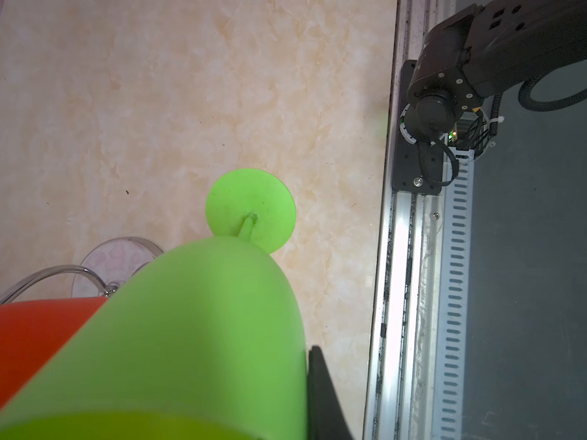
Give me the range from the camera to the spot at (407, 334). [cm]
It's 34.9 cm away.
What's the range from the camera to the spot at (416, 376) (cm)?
It's roughly 33.7 cm from the lens.
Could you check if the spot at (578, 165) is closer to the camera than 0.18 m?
No.
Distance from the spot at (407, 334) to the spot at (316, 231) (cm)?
roughly 19.1 cm
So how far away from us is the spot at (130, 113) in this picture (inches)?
Approximately 16.6 in.
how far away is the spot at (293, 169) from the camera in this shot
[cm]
I'd estimate 38.9 cm.
